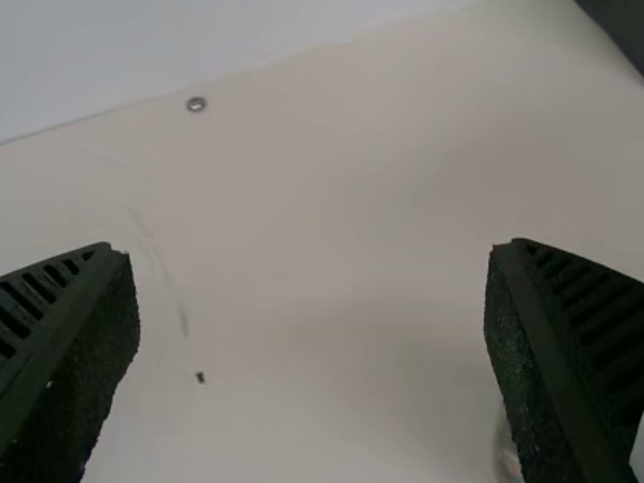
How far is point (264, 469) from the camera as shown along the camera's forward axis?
326 millimetres

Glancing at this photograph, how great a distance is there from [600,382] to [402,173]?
332mm

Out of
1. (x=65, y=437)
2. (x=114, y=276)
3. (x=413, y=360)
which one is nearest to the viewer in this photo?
(x=65, y=437)

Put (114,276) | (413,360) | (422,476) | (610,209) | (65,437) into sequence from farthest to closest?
(610,209) > (413,360) > (422,476) > (114,276) > (65,437)

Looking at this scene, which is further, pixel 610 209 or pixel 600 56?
pixel 600 56

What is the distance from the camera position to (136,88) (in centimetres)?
44.8

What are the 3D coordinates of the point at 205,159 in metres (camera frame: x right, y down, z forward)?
(-0.082, -0.059, 0.427)

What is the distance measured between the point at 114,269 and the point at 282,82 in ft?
1.20

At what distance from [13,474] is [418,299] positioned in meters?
0.30

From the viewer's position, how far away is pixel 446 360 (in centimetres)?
34.2

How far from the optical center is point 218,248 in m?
0.39

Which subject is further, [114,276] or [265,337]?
[265,337]

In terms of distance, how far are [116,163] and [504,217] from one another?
27.2cm

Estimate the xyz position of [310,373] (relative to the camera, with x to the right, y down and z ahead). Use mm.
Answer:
(-6, 74, 348)

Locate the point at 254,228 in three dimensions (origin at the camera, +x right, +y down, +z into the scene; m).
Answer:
(-0.043, -0.009, 0.397)

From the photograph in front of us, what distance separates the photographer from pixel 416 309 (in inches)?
14.12

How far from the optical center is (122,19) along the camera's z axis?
39.8 centimetres

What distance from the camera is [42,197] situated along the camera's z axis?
425mm

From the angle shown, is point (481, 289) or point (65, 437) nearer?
point (65, 437)

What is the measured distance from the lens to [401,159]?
411mm

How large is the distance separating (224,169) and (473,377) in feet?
0.71

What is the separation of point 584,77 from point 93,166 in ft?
1.20

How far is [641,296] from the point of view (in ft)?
0.31
